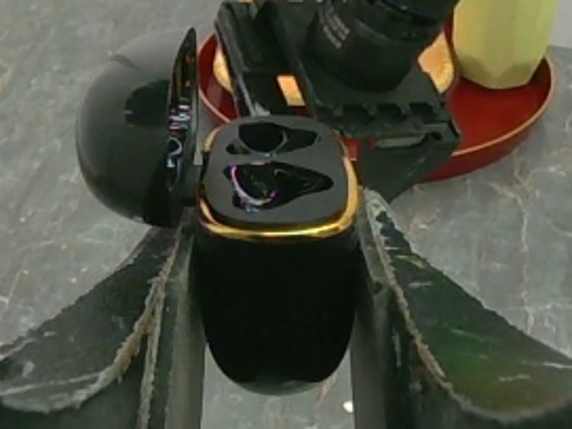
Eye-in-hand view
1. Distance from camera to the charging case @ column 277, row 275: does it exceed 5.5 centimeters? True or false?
true
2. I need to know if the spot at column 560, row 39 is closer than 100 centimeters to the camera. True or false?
true
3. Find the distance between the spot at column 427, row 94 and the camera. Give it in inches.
~16.6 inches
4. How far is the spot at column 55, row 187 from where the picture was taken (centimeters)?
~60.4 centimeters
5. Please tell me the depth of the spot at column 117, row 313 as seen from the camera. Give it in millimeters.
~95 millimeters
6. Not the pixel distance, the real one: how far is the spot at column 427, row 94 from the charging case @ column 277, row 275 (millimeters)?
~319 millimeters
